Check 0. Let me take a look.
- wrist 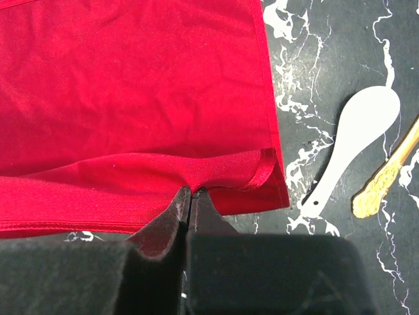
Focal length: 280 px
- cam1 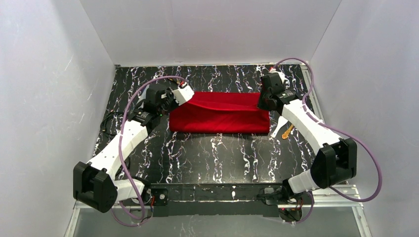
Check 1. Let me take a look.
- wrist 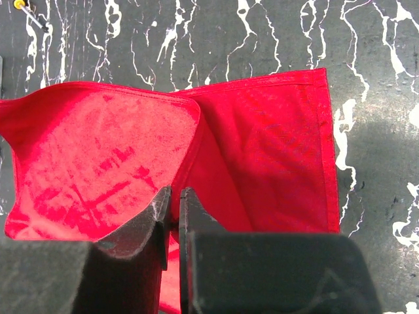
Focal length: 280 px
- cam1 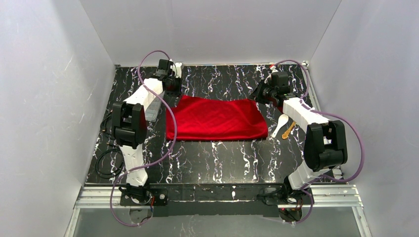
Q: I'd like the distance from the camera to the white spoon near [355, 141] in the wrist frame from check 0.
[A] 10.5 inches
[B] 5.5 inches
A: A
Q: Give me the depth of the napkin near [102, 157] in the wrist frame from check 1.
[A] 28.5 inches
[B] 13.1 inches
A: B
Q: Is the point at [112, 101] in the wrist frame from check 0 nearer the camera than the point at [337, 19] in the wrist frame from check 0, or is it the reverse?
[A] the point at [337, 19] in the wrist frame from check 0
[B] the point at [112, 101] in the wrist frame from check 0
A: A
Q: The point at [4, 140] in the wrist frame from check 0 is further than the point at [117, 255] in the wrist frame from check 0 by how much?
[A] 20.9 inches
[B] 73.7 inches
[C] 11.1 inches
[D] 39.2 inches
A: C
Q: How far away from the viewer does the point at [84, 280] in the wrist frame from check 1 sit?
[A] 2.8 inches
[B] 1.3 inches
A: B
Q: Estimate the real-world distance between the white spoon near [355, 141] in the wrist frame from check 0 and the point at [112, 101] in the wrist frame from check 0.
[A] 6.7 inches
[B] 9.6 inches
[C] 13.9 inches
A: B
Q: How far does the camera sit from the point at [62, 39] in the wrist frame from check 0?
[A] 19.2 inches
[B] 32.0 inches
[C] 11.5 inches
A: C
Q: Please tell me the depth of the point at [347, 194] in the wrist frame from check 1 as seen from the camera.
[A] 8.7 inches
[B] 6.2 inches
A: A
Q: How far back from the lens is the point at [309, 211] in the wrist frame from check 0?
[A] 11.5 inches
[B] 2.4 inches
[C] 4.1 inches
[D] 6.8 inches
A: A
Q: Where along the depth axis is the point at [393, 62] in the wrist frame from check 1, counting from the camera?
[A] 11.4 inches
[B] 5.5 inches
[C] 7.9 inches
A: C
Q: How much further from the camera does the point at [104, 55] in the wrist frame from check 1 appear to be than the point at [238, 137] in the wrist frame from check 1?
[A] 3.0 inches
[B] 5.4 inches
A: A
